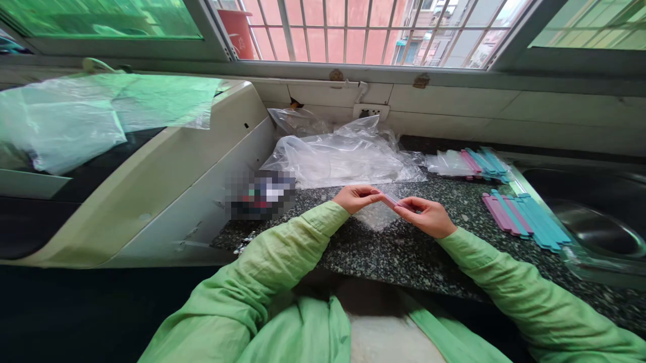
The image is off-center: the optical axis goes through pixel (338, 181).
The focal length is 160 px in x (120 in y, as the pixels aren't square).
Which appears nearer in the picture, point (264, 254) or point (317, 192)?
point (264, 254)

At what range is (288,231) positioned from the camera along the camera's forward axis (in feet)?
0.857

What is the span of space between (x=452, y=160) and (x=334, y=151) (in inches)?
13.39

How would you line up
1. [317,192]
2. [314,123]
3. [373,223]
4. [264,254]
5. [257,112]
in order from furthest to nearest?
[314,123] > [257,112] > [317,192] > [373,223] > [264,254]

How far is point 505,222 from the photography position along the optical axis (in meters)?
0.343

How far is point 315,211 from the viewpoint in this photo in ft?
0.949

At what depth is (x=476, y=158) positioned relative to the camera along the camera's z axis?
1.519 ft

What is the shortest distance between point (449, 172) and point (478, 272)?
310 millimetres

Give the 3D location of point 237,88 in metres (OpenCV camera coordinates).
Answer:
(-0.242, -0.296, 0.380)

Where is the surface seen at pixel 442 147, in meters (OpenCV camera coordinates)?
(0.364, -0.156, 0.553)

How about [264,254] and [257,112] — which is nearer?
[264,254]

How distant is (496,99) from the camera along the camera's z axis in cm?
44.5

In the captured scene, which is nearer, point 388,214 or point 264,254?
point 264,254

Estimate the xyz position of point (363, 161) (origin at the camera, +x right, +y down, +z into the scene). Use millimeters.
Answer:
(75, -76, 464)

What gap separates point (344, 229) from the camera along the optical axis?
1.102 feet

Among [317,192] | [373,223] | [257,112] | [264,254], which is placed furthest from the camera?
[257,112]

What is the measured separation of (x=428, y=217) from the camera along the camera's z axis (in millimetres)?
267

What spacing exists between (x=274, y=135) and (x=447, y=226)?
23.08 inches

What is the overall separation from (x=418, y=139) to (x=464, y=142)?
166 millimetres

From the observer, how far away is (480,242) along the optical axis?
9.79 inches

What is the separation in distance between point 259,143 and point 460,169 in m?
0.599

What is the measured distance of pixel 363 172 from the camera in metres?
0.449

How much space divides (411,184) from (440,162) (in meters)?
0.126
